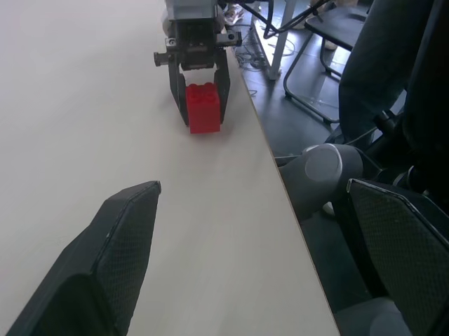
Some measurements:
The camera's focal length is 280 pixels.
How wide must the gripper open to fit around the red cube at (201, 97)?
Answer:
approx. 30 millimeters
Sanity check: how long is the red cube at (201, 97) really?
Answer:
approx. 45 millimeters
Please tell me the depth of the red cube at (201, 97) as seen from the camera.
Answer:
approx. 256 millimeters
